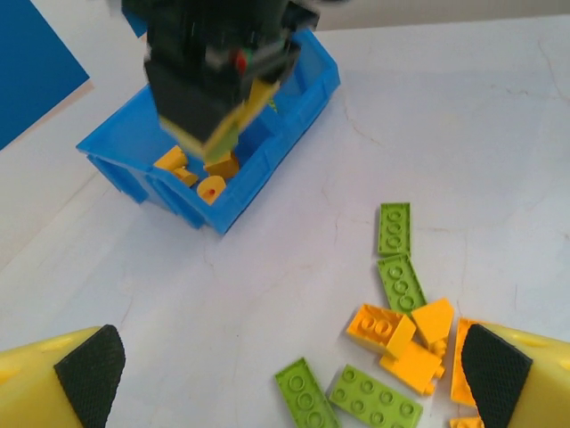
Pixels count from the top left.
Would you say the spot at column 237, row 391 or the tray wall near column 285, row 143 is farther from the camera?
The tray wall near column 285, row 143
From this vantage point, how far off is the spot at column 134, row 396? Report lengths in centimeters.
Roughly 34.4 centimeters
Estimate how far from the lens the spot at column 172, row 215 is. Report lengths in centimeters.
Roughly 49.8 centimeters
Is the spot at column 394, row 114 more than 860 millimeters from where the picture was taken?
No
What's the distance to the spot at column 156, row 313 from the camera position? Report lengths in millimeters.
Roughly 400 millimeters
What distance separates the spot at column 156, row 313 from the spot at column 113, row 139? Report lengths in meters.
Roughly 0.263 meters
